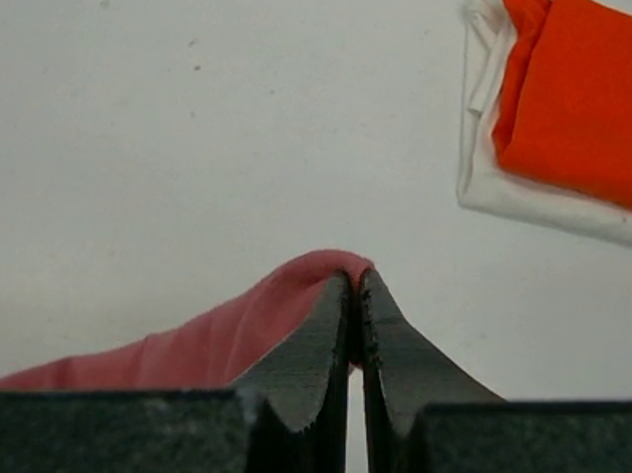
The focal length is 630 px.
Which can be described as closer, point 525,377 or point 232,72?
point 525,377

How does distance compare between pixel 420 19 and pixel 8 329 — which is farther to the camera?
pixel 420 19

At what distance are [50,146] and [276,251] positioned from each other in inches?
8.19

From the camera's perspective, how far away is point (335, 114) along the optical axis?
56.4 centimetres

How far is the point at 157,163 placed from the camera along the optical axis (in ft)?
1.763

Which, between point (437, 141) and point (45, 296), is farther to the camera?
point (437, 141)

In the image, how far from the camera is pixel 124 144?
1.773ft

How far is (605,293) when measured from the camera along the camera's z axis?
0.530 metres

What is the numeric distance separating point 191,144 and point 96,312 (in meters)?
0.157

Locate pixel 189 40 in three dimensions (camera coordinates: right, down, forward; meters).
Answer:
(-0.115, -0.180, 0.576)

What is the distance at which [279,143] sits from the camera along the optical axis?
551 mm

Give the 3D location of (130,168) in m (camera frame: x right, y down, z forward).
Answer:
(-0.154, -0.057, 0.535)

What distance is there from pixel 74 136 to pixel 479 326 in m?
0.373

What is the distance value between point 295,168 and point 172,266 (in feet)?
0.428

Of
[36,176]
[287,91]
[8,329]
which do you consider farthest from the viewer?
[287,91]

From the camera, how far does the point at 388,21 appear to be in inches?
23.57

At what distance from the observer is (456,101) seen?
1.893 feet

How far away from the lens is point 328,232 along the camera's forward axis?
53.0 cm

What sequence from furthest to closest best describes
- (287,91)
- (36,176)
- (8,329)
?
1. (287,91)
2. (36,176)
3. (8,329)

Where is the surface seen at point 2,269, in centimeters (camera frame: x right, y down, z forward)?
(-24.0, 2.4, 50.2)

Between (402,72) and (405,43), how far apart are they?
33 mm

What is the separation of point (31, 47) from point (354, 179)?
308mm

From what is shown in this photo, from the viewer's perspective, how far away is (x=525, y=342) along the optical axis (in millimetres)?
512
